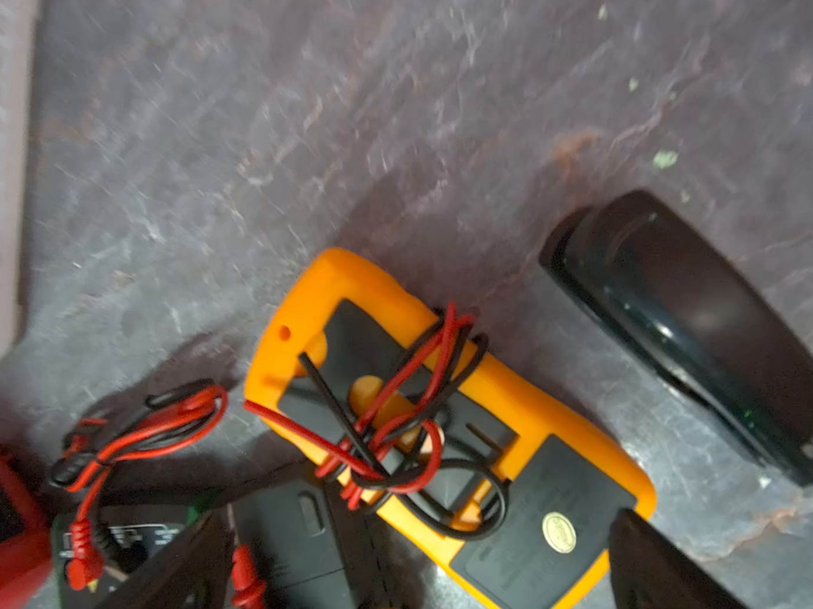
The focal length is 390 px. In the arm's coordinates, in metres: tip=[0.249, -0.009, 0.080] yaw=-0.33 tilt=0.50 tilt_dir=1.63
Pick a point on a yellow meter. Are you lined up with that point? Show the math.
Yellow meter: at (441, 430)
Where the gripper would land: (430, 491)
Error right in the picture ≈ 0.001 m
Error up in the picture ≈ 0.015 m
Picture right, in the arm's axes = (cos(yaw), sin(yaw)) = (cos(-0.33), sin(-0.33)) = (0.946, -0.324)
Picture up, in the arm's axes = (-sin(yaw), cos(yaw)) = (0.324, 0.946)
Move = error right * picture right + error up * picture up = 0.001 * (0.946, -0.324) + 0.015 * (0.324, 0.946) = (0.006, 0.014) m
New position = tip + move = (0.249, -0.009) + (0.006, 0.014) = (0.255, 0.005) m
Length of the move = sqrt(0.006^2 + 0.014^2) = 0.015 m
Lined up (within 0.02 m)? 0.015 < 0.02, so yes
